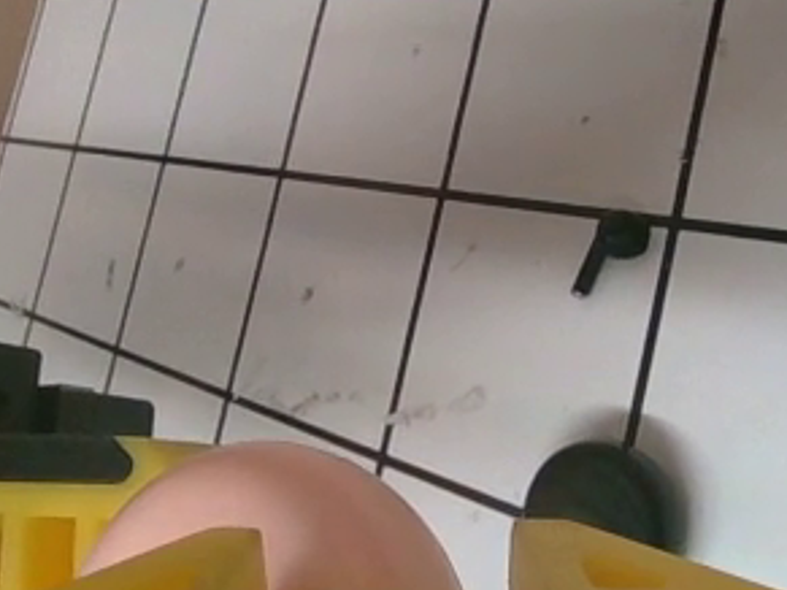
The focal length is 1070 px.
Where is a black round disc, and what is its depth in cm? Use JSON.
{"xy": [599, 485], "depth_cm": 30.7}
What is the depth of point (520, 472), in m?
0.35
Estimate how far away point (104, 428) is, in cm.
19.7
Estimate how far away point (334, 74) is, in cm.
46.6
